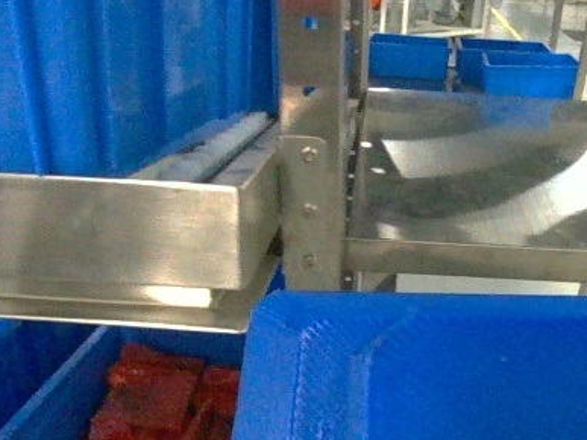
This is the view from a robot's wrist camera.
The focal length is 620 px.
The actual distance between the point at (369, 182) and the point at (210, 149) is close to 21 centimetres.
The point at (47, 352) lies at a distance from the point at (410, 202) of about 75 centimetres.
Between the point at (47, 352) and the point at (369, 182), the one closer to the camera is the point at (369, 182).
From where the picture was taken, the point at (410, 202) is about 71 centimetres away.
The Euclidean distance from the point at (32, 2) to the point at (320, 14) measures 19 centimetres.
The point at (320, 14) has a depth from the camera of 46 centimetres.
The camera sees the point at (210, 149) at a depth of 65 centimetres.
